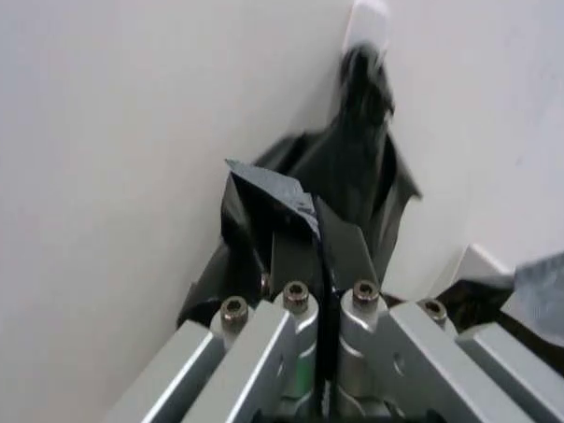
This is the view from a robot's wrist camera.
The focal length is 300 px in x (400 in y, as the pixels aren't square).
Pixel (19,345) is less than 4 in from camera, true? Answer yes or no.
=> no
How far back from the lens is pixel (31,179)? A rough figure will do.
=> 9 in
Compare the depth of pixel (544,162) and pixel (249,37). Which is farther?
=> pixel (544,162)
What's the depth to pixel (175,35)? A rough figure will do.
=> 9 in
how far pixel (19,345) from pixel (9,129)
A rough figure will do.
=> 6 in
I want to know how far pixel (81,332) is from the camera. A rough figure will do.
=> 11 in
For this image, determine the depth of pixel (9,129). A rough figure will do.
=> 8 in
